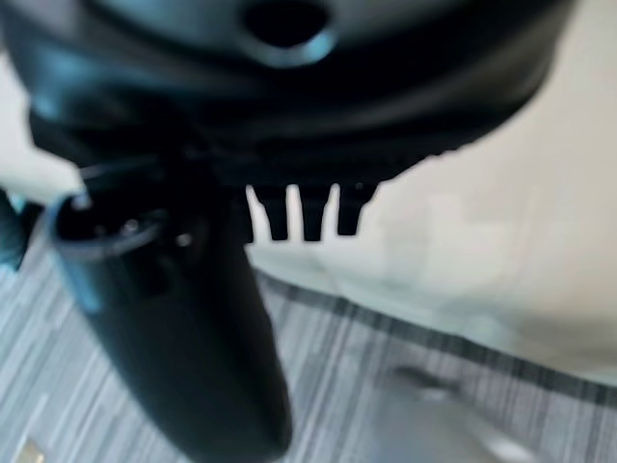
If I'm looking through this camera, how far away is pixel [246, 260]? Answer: 8.4 centimeters
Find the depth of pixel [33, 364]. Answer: 94.0 centimeters
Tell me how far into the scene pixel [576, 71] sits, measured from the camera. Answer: 20.1 centimeters
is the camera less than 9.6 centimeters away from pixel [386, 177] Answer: yes
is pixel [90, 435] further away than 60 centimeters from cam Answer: yes
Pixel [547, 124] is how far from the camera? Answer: 20.0 centimeters
